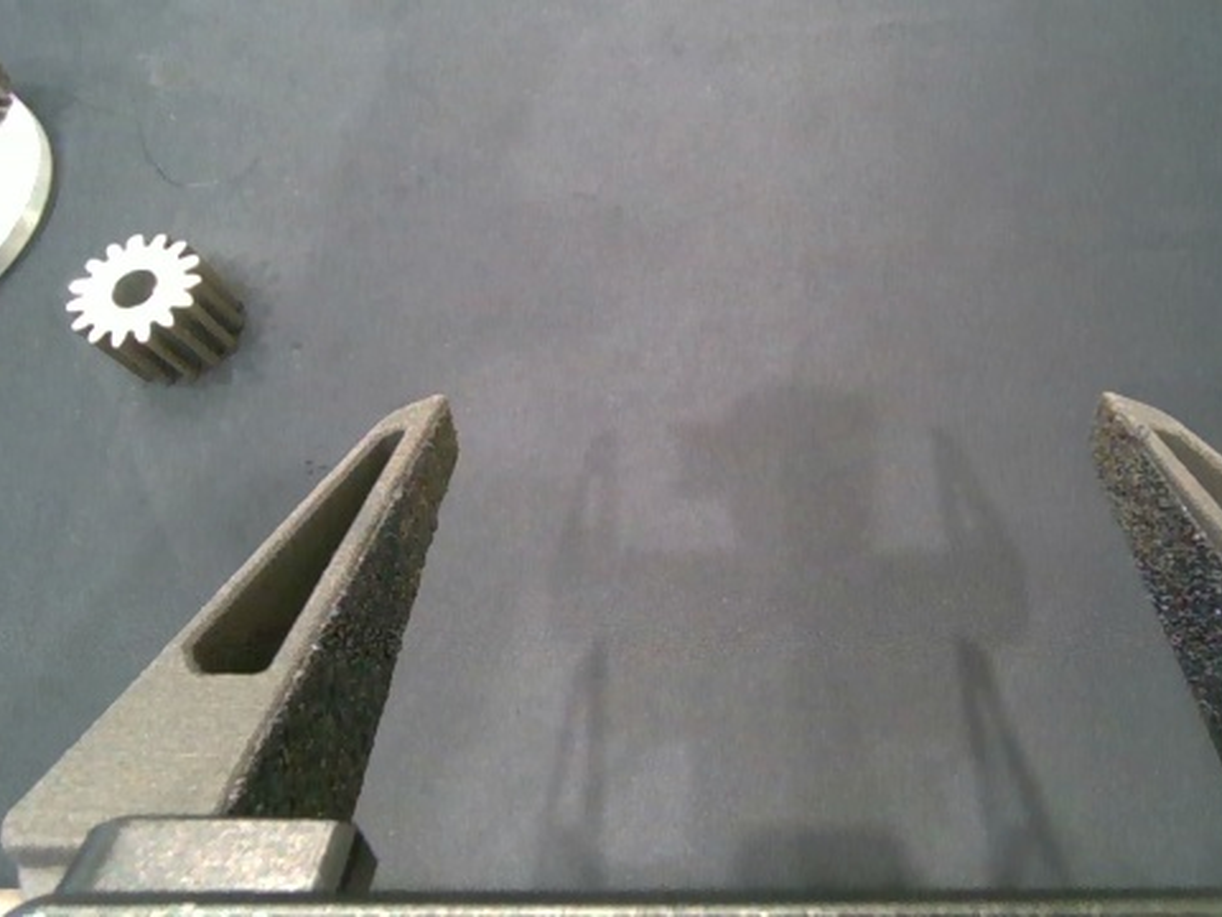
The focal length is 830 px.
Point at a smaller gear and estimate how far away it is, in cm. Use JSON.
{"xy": [156, 309], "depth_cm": 25.5}
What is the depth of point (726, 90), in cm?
31.0
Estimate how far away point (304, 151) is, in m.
0.312
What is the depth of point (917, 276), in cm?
27.2
